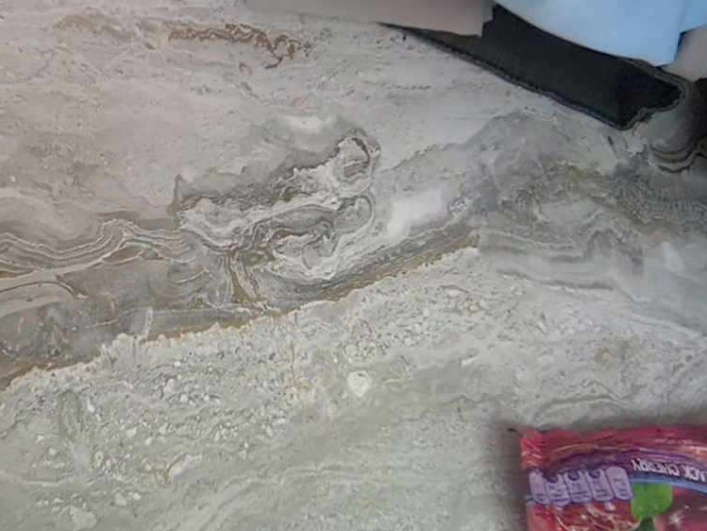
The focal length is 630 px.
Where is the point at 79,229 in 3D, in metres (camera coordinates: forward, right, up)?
(0.255, -0.118, 0.015)

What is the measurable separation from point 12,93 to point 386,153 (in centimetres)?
17.6

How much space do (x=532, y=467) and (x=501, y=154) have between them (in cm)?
13.9

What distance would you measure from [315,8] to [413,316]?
148mm

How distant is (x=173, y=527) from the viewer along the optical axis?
0.798 ft

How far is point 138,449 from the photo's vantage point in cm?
24.5

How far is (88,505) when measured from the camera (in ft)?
0.77

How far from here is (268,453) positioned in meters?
0.26

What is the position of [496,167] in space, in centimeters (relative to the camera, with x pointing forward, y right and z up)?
(33.5, 6.6, 4.6)

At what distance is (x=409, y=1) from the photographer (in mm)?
316

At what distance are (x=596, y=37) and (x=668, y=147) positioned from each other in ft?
0.46

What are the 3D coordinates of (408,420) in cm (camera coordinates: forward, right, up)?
(28.8, 2.0, -6.2)

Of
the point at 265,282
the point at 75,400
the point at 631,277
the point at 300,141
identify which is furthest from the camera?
the point at 631,277

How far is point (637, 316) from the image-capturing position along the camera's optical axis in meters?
0.34

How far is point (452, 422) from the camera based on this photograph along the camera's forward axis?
295 millimetres

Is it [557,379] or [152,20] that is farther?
[557,379]

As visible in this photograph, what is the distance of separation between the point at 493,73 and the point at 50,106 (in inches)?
8.74

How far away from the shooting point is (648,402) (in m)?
0.33

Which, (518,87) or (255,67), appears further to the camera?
(518,87)

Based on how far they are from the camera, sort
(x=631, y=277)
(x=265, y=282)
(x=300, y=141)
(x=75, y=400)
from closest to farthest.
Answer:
(x=75, y=400), (x=265, y=282), (x=300, y=141), (x=631, y=277)

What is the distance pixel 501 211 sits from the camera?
1.082 feet

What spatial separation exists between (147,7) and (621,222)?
0.835 feet

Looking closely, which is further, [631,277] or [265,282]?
[631,277]
